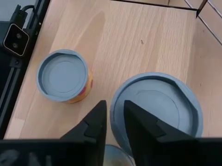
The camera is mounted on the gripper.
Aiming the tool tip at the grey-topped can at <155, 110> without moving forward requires 2.8 centimeters to the right and 0.3 centimeters down.
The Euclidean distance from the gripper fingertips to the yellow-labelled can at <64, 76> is 9.9 centimeters.
